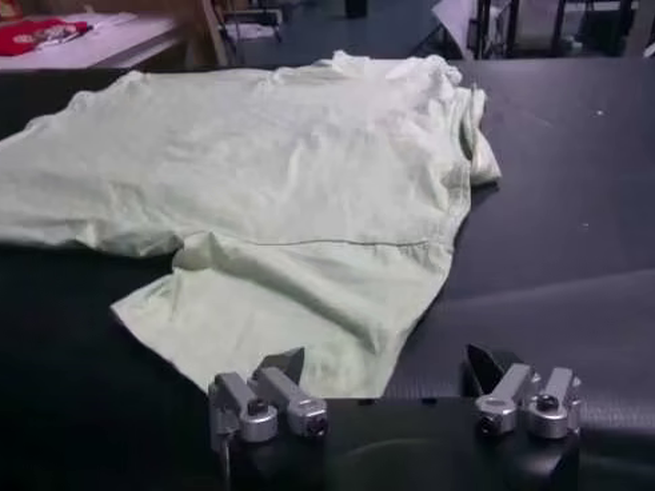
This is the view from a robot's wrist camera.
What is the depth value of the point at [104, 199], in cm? 39.8 centimetres.
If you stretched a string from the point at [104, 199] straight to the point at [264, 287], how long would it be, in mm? 196 millimetres.
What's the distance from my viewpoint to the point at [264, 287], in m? 0.293 metres.
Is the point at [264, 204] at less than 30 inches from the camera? Yes.
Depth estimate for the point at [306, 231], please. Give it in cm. 33.3 centimetres.
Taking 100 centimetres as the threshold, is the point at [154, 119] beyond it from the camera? No.
